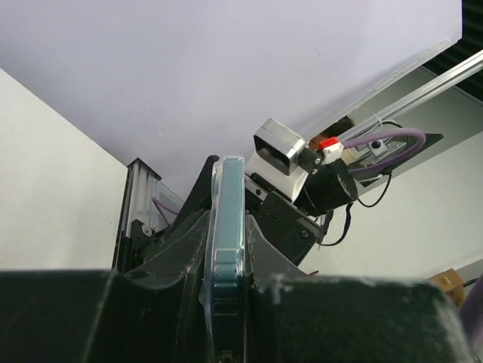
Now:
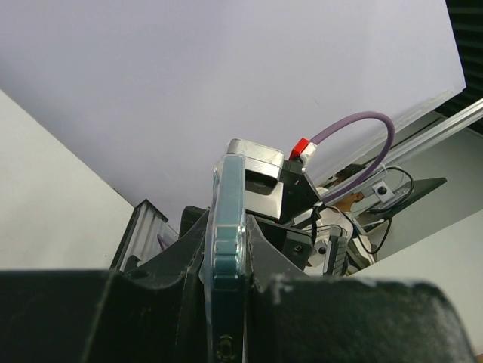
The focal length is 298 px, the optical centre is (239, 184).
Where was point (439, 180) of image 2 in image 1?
[436, 136]
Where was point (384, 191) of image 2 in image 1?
[378, 145]
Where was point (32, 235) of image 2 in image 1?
[35, 210]
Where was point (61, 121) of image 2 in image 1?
[35, 72]
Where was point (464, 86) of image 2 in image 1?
[460, 37]
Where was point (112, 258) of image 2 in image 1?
[116, 226]
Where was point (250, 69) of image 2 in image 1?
[252, 13]
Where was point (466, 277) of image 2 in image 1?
[422, 215]
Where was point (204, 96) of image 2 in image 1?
[201, 44]
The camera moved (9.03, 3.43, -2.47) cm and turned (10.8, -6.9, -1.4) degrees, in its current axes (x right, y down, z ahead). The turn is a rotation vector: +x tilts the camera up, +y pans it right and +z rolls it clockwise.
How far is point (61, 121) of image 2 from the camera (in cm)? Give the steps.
Match in image 1: (35, 72)
Lens distortion: small
With the camera's turn undone = (35, 72) rotated by (-10.8, 6.9, 1.4) degrees = (94, 134)
Parallax in x = 94 − 61 = 33 px
Pixels from centre = 94 − 239 = -145 px
Depth = (focal length × move right − pixels from centre × move ahead) ÷ parallax = (298 × 9.03 − (-145) × (-2.47)) ÷ 33 = (2690.94 − 358.15) ÷ 33 = 2332.79 ÷ 33 = 70.7 cm
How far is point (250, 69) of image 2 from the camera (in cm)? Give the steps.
Match in image 1: (252, 13)
Lens distortion: small
With the camera's turn undone = (252, 13) rotated by (-10.8, 6.9, 1.4) degrees = (289, 80)
Parallax in x = 289 − 250 = 39 px
Pixels from centre = 289 − 239 = 50 px
Depth = (focal length × move right − pixels from centre × move ahead) ÷ parallax = (298 × 9.03 − 50 × (-2.47)) ÷ 39 = (2690.94 − (-123.5)) ÷ 39 = 2814.44 ÷ 39 = 72.2 cm
